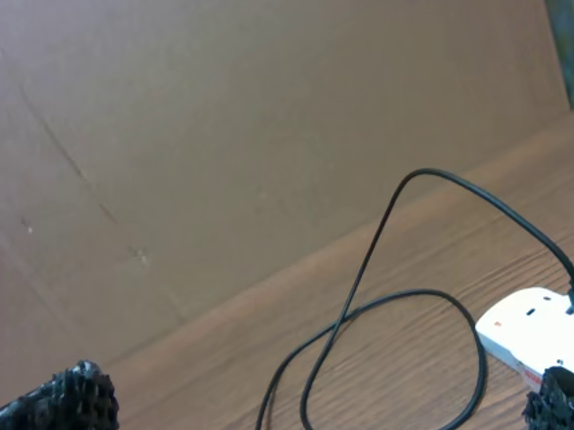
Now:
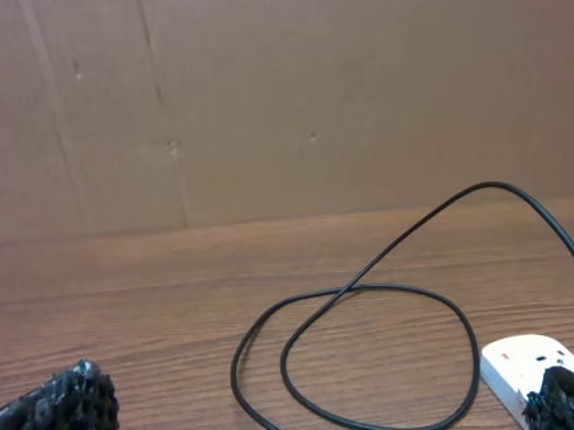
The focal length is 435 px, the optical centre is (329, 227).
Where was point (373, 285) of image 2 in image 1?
[365, 305]
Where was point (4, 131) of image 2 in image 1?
out of view
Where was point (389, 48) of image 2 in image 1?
[293, 86]
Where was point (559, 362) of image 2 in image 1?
[548, 308]
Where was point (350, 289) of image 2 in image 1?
[344, 318]
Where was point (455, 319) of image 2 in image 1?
[449, 306]
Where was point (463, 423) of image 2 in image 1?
[484, 405]
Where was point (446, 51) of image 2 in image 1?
[345, 66]
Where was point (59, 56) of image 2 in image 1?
[5, 220]
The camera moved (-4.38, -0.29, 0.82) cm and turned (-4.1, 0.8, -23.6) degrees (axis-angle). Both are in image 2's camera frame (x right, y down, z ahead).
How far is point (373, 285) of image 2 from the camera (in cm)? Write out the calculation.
Same point in image 1: (365, 305)
Lens distortion: small
Without the rotation = (365, 305) rotated by (4.1, -0.8, 23.6) degrees = (331, 281)
Shift in x = 331 - 373 = -42 px
Pixels from centre = 331 - 329 = 2 px
Depth = (focal length × move right - pixels from centre × move ahead) / shift = (435 × (-4.38) - 2 × 0.82) / (-42) = (-1905.3 - 1.64) / (-42) = -1906.94 / (-42) = 45.4 cm
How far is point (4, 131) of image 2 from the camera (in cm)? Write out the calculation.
Same point in image 1: out of view, so can't triangulate
Depth ≈ 57.5 cm
